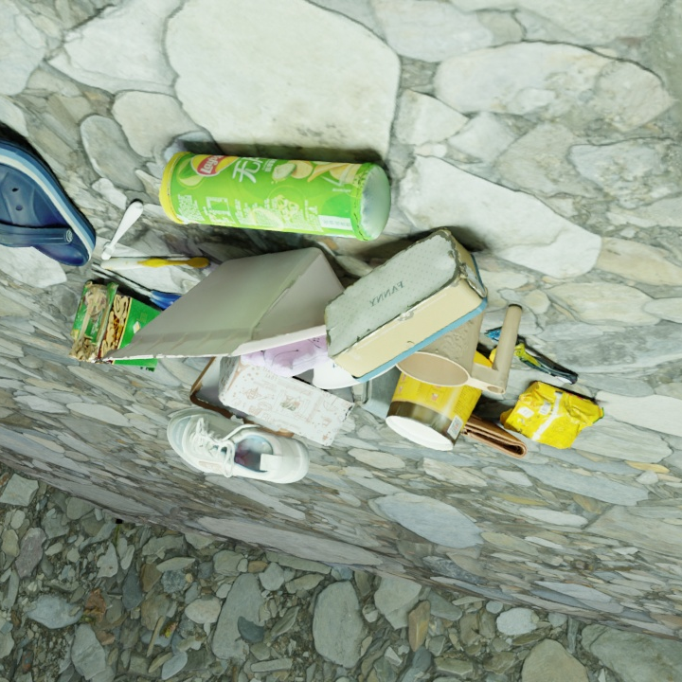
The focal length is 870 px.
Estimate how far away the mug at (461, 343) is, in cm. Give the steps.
Edge pixels: (397, 364), (511, 364)
True span ≈ 12.5 cm
Span in the image = 511 - 397 = 114 px
Distance = focal length * true span / span in the image = 870 * 12.5 / 114 = 95.4 cm
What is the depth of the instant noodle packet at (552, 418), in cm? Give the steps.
Edge pixels: (501, 420), (603, 412)
True span ≈ 13.9 cm
Span in the image = sqrt((603 - 501)^2 + (420 - 412)^2) = 102 px
Distance = focal length * true span / span in the image = 870 * 13.9 / 102 = 118.6 cm
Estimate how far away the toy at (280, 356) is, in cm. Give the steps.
Edge pixels: (242, 361), (326, 340)
True span ≈ 9.8 cm
Span in the image = sqrt((326 - 242)^2 + (361 - 340)^2) = 87 px
Distance = focal length * true span / span in the image = 870 * 9.8 / 87 = 98.0 cm
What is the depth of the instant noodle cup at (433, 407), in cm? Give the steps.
Edge pixels: (392, 396), (468, 419)
True span ≈ 10.2 cm
Span in the image = sqrt((468 - 392)^2 + (419 - 396)^2) = 79 px
Distance = focal length * true span / span in the image = 870 * 10.2 / 79 = 112.3 cm
